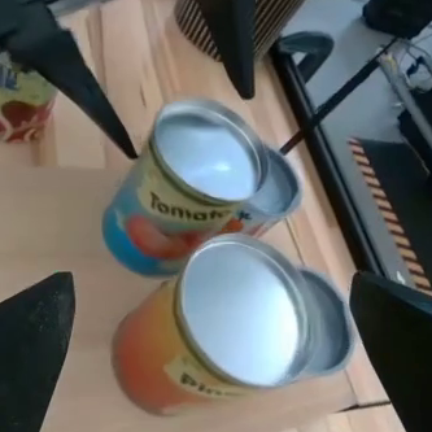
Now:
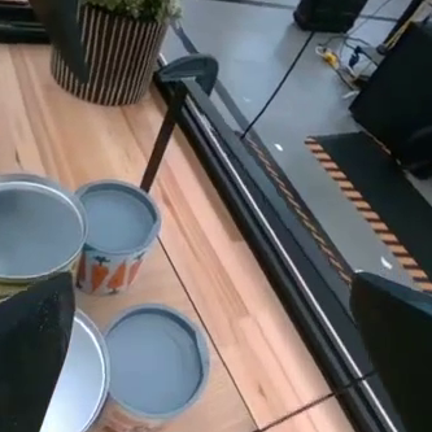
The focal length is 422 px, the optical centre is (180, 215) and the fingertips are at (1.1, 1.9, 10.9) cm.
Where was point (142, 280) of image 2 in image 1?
[268, 239]
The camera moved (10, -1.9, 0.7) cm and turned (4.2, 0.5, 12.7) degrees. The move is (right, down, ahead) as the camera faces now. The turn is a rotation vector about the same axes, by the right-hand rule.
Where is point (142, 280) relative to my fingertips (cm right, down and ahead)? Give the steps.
In image 1: (268, 239)
Lens distortion: small
With the camera's turn undone = (268, 239) rotated by (-4.2, -0.5, -12.7) degrees = (271, 250)
Disparity in x = 271 - 142 = 129 px
Pixels from centre = 271 - 180 = 91 px
Depth = (focal length · move right - pixels from centre · move ahead) / disparity = (422 · 10 - 91 · 0.7) / 129 = (4220 - 63.7) / 129 = 4156.3 / 129 = 32.2 cm
Right of the camera = (x - centre x) · depth / focal length = (142 - 180) · 32.2 / 422 = -2.9 cm
Down from the camera = (y - centre y) · depth / focal length = (280 - 215) · 32.2 / 422 = 5.0 cm
Offset = (right, down, depth) - fingertips = (-2.9, 5.0, 32.2) - (1.1, 1.9, 10.9) = (-4.0, 3.1, 21.3) cm
Between the fingers? no
